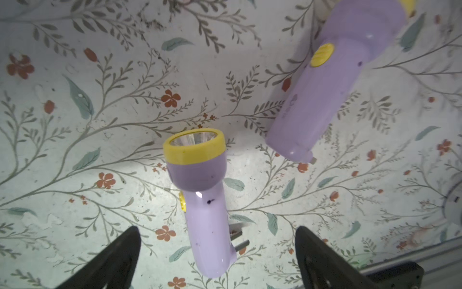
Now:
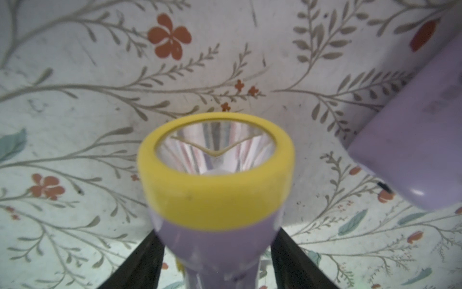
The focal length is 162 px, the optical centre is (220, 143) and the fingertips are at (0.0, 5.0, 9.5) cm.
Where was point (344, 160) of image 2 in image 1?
[269, 148]
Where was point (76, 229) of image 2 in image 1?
[118, 208]
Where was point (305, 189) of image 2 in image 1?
[252, 168]
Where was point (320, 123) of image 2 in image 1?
[250, 129]
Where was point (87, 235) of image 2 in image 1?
[125, 212]
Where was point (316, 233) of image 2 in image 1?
[268, 198]
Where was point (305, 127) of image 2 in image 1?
[243, 132]
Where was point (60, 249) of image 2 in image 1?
[107, 224]
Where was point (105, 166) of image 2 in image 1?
[139, 164]
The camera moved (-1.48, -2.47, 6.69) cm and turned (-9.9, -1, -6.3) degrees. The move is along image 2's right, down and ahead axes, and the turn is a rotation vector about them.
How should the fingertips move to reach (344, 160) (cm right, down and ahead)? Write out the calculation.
Match in image 1: (269, 148)
Lens distortion: small
With the camera's turn undone = (269, 148) rotated by (9.9, 1, 6.3) degrees = (273, 125)
Shift in x = 273 - 344 = -71 px
Pixels from centre = 273 - 220 = 53 px
Depth = (focal length · move right - pixels from centre · move ahead) / shift = (162 · (-1.48) - 53 · 6.69) / (-71) = (-239.76 - 354.57) / (-71) = -594.33 / (-71) = 8.4 cm
Right of the camera = (x - centre x) · depth / focal length = (344 - 220) · 8.4 / 162 = 6.4 cm
Down from the camera = (y - centre y) · depth / focal length = (160 - 143) · 8.4 / 162 = 0.9 cm
Offset = (right, down, depth) - fingertips = (6.4, 0.9, 8.4) - (0.0, 5.0, 9.5) = (6.4, -4.1, -1.1) cm
Would closing now pinch that exact spot? no
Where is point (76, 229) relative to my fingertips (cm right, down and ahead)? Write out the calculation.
Match in image 1: (118, 208)
Lens distortion: small
With the camera's turn undone = (118, 208) rotated by (9.9, 1, 6.3) degrees = (122, 166)
Shift in y = 166 - 229 = -63 px
Pixels from centre = 166 - 143 = 23 px
Depth = (focal length · move down - pixels from centre · move ahead) / shift = (162 · (-2.47) - 23 · 6.69) / (-63) = (-400.14 - 153.87) / (-63) = -554.01 / (-63) = 8.8 cm
Right of the camera ≈ -7.8 cm
Down from the camera ≈ 4.4 cm
Offset = (right, down, depth) - fingertips = (-7.8, 4.4, 8.8) - (0.0, 5.0, 9.5) = (-7.8, -0.6, -0.7) cm
Would closing now pinch that exact spot? no
